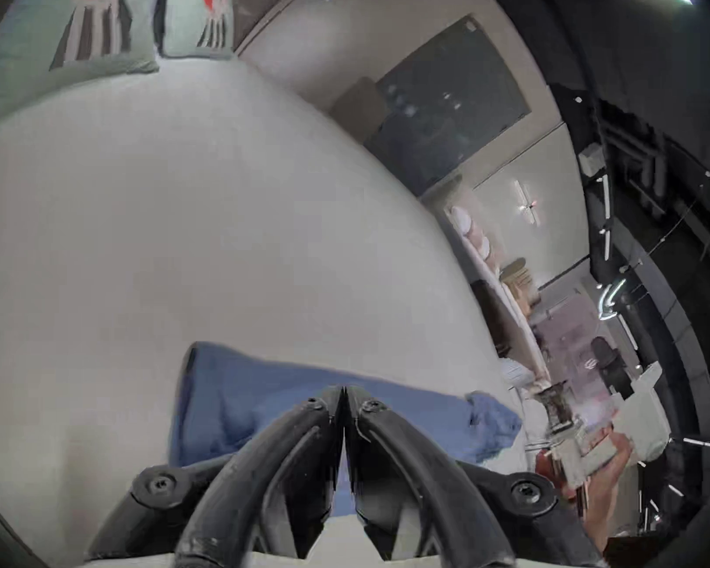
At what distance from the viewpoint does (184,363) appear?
156 millimetres

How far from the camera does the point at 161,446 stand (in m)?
0.110

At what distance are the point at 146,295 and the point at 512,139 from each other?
371.3 cm

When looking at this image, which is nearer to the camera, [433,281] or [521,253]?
[433,281]

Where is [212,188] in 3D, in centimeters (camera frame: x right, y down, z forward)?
(-18.1, -12.1, 26.9)

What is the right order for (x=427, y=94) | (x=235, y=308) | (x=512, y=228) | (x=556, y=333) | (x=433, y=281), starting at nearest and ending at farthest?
1. (x=235, y=308)
2. (x=433, y=281)
3. (x=427, y=94)
4. (x=512, y=228)
5. (x=556, y=333)

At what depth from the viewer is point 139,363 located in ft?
0.424

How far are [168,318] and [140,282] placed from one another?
0.041 metres

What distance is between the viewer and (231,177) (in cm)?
30.6

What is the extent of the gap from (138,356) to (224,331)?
0.263ft

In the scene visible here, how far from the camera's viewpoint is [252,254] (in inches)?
10.53

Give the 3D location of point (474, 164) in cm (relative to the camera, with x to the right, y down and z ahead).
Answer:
(155.1, -155.7, 276.2)

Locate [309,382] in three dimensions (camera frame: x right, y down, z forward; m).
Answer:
(-0.044, 0.097, 0.230)

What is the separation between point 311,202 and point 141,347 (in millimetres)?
364

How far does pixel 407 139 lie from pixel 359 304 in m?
2.806

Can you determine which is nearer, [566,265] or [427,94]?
[427,94]

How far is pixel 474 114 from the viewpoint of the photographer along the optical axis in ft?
7.420

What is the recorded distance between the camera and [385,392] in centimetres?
30.0

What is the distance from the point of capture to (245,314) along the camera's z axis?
0.731 feet

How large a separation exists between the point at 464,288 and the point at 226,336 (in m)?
1.015

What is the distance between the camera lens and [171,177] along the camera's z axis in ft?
0.740

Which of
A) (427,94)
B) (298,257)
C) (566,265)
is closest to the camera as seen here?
(298,257)

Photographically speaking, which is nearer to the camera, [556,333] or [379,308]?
[379,308]
